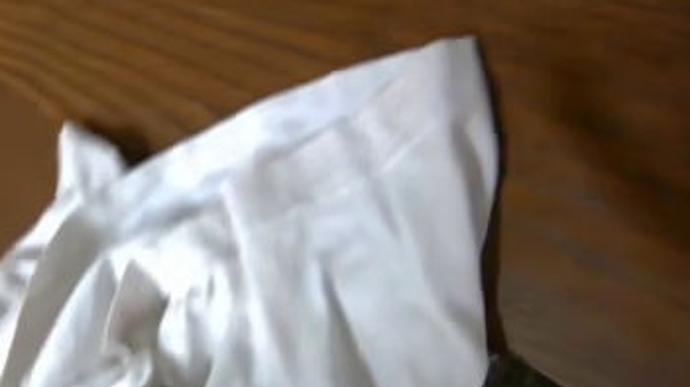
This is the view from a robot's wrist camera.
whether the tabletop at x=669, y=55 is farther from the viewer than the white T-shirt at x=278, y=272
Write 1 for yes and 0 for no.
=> 0
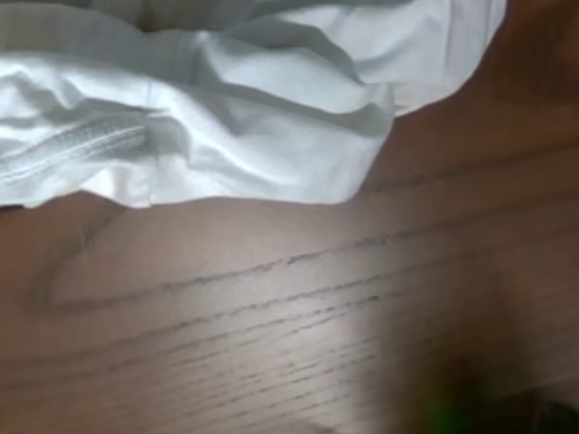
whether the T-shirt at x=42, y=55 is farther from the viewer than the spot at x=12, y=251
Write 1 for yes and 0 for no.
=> 0
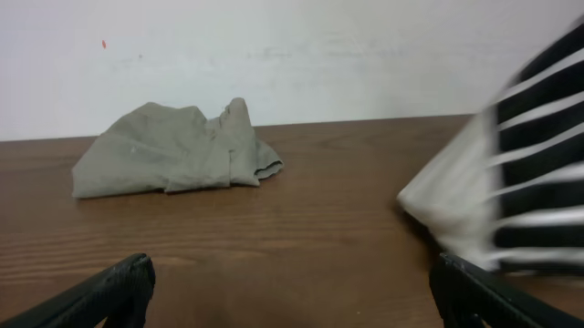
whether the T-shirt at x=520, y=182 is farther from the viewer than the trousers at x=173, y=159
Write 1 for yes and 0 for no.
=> 0
